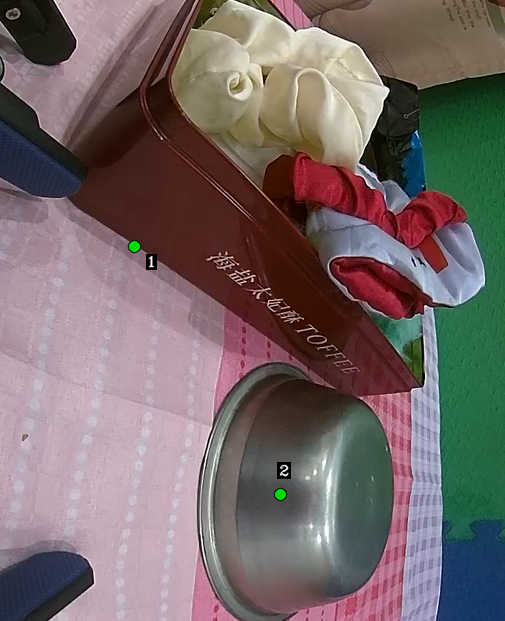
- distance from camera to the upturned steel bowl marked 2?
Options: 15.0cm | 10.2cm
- 15.0cm
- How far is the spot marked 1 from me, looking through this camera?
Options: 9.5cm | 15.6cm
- 15.6cm
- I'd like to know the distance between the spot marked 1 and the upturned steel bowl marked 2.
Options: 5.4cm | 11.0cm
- 11.0cm
